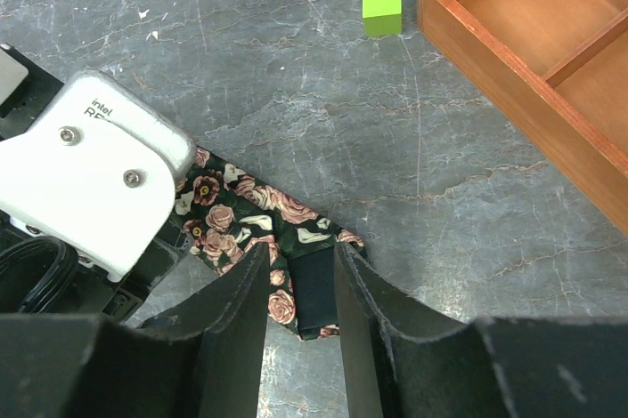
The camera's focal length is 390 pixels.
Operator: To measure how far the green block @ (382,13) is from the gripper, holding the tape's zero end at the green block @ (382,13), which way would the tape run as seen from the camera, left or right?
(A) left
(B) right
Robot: (A) left
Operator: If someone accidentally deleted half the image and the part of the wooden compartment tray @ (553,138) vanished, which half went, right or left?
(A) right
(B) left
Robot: (A) right
